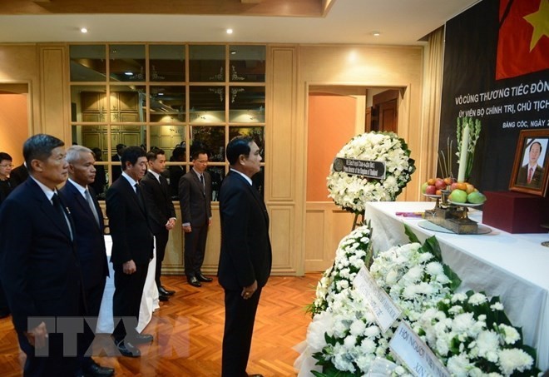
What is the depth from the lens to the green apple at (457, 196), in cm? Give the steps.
Opposite edges: (448, 196), (467, 196)
True size across the line of sight ≈ 7.2 cm
Size in pixels = 467 - 448 = 19 px
Focal length ≈ 400 px
Distance from the camera = focal length × true size / size in pixels = 400 × 7.2 / 19 = 151.6 cm
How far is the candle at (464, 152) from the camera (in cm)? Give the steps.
Opposite edges: (466, 123), (460, 182)
True size across the line of sight ≈ 25.8 cm
Size in pixels = √((466 - 460)² + (182 - 123)²) = 59 px
Distance from the camera = focal length × true size / size in pixels = 400 × 25.8 / 59 = 174.9 cm
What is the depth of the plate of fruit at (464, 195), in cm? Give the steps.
Opposite edges: (448, 194), (486, 199)
True size across the line of sight ≈ 15.0 cm
Size in pixels = √((486 - 448)² + (199 - 194)²) = 38 px
Distance from the camera = focal length × true size / size in pixels = 400 × 15.0 / 38 = 157.9 cm
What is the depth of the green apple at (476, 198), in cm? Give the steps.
Opposite edges: (466, 197), (485, 197)
True size across the line of sight ≈ 7.5 cm
Size in pixels = 485 - 466 = 19 px
Distance from the camera = focal length × true size / size in pixels = 400 × 7.5 / 19 = 157.9 cm
